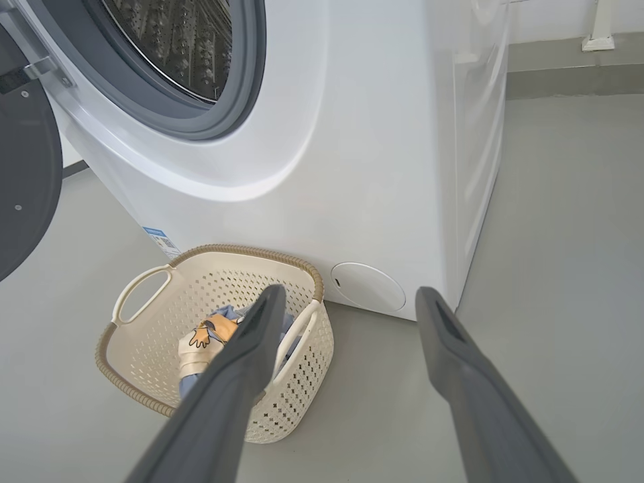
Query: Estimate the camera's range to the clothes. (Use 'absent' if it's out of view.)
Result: 40.9 centimetres
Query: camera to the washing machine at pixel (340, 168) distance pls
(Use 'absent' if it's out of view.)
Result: 31.0 centimetres
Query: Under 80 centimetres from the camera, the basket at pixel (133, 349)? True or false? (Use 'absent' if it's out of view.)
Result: True
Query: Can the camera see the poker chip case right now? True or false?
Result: False
